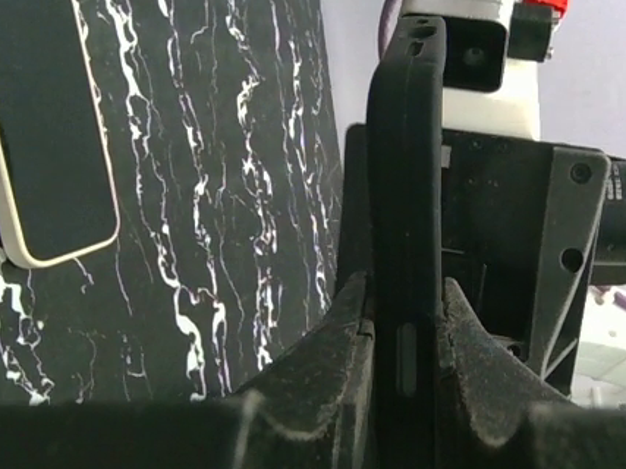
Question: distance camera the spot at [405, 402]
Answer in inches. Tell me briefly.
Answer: The estimated depth of the spot at [405, 402] from the camera is 4 in.

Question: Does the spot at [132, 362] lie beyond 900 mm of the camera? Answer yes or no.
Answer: No

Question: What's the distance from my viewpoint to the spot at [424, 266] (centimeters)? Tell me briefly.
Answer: The depth of the spot at [424, 266] is 11 cm.

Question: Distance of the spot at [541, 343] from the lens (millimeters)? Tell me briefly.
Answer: Looking through the camera, the spot at [541, 343] is about 202 mm away.

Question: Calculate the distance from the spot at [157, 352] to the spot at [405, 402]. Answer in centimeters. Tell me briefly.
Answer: The straight-line distance between the spot at [157, 352] and the spot at [405, 402] is 36 cm.

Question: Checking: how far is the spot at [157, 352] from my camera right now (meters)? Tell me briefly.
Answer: From the lens, the spot at [157, 352] is about 0.44 m away.

